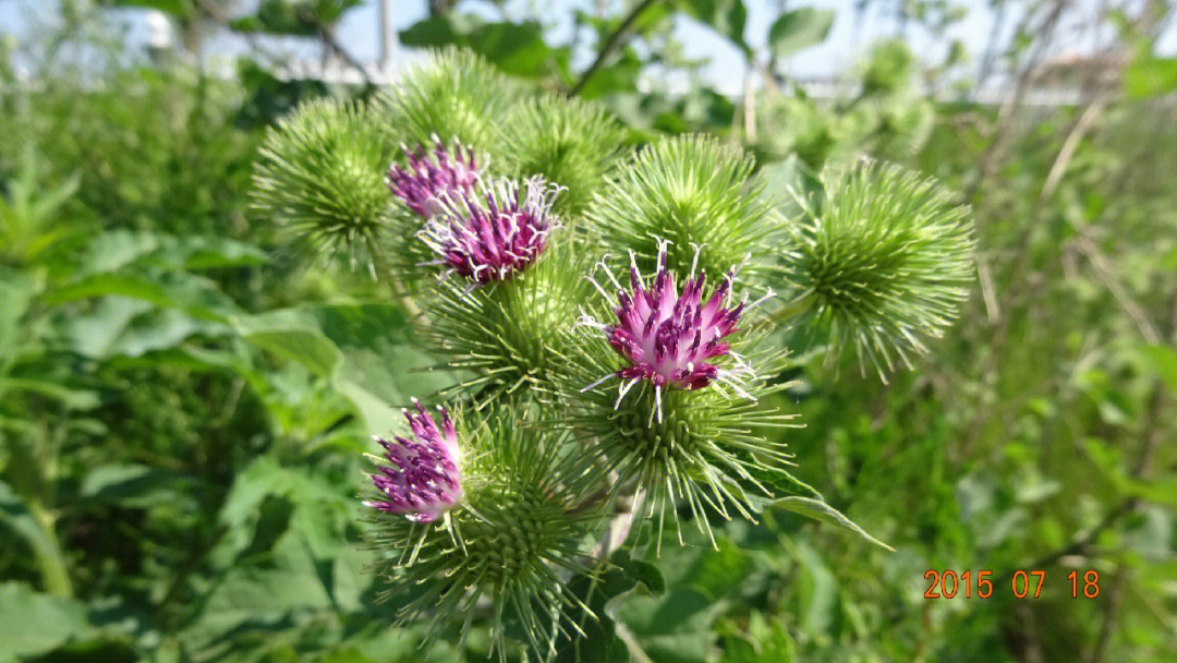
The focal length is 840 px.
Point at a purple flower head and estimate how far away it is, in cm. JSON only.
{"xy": [672, 332], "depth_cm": 11.4}
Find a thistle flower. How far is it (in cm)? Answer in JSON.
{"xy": [675, 398], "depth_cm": 12.0}
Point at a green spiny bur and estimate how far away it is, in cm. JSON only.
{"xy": [881, 261], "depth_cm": 14.0}
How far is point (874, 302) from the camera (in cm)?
14.1
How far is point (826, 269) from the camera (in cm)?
14.2
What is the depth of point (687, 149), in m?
0.139
